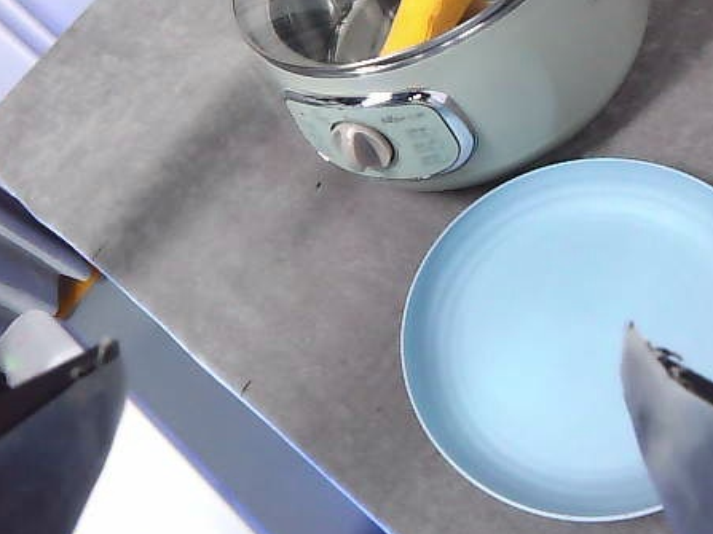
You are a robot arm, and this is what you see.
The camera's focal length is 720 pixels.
Q1. From the camera, how far is pixel column 677, row 225 (millimeters)?
A1. 391 millimeters

Q2. What's the distance from my viewpoint to pixel column 474, row 318 (millimeters)?
A2. 425 millimeters

Q3. How far back from the lens is pixel column 677, row 502 (millimeters)?
A3. 116 millimeters

Q4. What's the distance to pixel column 236, row 259 from the camera position (millimeters)?
A4. 543 millimeters

Q5. Between pixel column 583, row 147 and pixel column 88, row 292, which is nearer the lens?
A5. pixel column 583, row 147

Q6. What's the range from the camera to pixel column 667, row 192 (millimeters)?
A6. 393 millimeters

